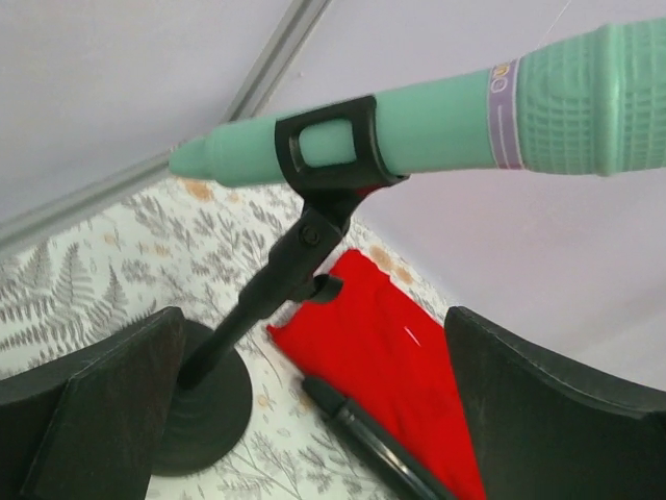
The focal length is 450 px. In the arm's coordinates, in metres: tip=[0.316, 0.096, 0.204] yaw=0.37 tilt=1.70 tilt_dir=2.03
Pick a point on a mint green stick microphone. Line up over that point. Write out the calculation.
Mint green stick microphone: pixel (632, 98)
Going straight down, the gripper lands at: (126, 498)
Error right in the picture: about 0.032 m
Error up in the picture: about 0.016 m
Picture right, in the arm's axes = (cos(yaw), sin(yaw)) = (cos(0.37), sin(0.37)) = (0.932, 0.362)
Picture up, in the arm's axes = (-sin(yaw), cos(yaw)) = (-0.362, 0.932)
Move = error right * picture right + error up * picture up = 0.032 * (0.932, 0.362) + 0.016 * (-0.362, 0.932) = (0.024, 0.026) m
Target = tip + move = (0.316, 0.096) + (0.024, 0.026) = (0.340, 0.122) m
Length of the move = sqrt(0.024^2 + 0.026^2) = 0.035 m
Already lined up (within 0.02 m)? 0.035 >= 0.02, so no
